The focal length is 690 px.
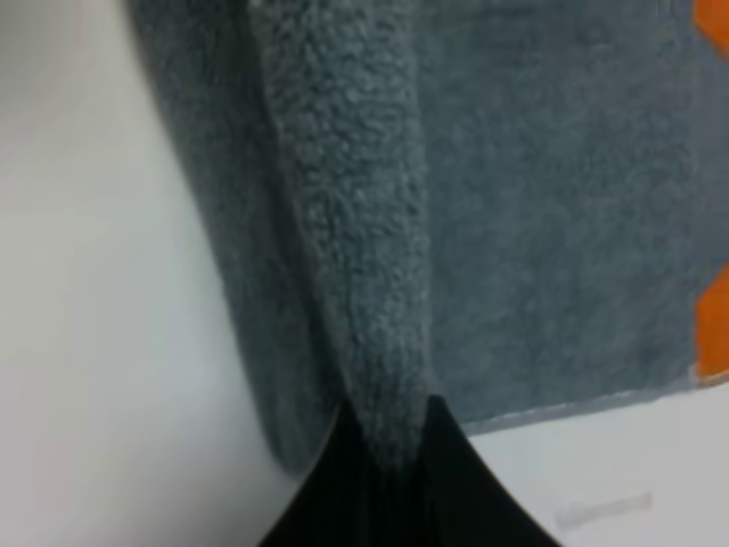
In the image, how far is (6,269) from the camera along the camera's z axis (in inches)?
8.89

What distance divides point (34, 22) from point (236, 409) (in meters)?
0.141

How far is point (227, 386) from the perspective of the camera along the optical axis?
0.248 meters

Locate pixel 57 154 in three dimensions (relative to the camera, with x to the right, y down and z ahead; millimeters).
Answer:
(-96, -38, 218)

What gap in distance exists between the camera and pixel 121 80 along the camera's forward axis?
8.48 inches

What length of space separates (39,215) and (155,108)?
0.051 meters

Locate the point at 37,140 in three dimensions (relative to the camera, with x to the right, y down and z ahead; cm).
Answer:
(-10.2, -4.1, 21.7)

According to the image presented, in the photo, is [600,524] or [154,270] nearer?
[154,270]

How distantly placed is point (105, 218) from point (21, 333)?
0.160 ft

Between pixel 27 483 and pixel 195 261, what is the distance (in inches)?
3.98

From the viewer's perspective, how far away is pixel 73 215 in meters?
0.224

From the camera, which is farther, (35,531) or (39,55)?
(35,531)

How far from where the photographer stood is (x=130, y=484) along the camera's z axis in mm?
254

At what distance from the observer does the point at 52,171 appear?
0.721 ft

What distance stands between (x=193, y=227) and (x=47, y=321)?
58 mm

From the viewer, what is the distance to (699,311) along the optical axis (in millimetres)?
262

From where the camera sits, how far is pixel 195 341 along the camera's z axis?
0.794ft

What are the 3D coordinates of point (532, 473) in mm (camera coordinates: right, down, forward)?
(65, 78, 276)

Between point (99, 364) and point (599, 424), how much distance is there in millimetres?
188

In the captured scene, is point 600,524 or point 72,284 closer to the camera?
point 72,284

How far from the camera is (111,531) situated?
0.846ft
